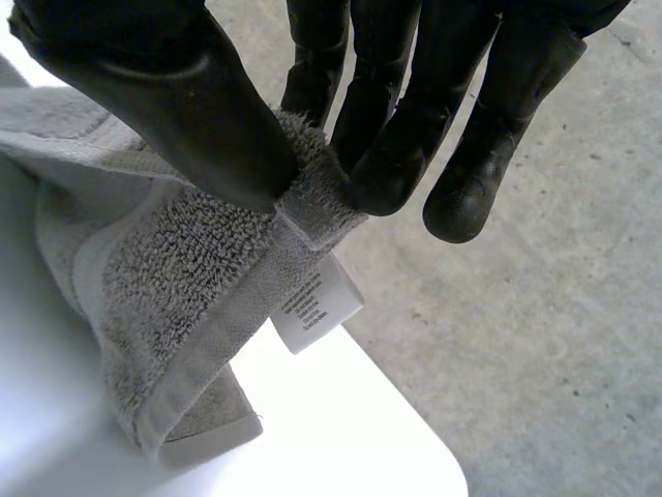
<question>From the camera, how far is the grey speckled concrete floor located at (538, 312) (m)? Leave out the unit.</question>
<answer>0.595</answer>
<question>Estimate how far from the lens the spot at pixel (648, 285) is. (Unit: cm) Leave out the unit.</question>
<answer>54.9</answer>
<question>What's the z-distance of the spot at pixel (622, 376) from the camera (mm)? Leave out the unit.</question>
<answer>571</answer>
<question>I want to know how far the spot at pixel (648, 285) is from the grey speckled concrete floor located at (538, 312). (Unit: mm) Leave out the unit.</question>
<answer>142</answer>
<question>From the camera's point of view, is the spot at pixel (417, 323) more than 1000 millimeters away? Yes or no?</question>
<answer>No</answer>
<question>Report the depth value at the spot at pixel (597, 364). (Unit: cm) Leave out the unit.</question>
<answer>57.9</answer>
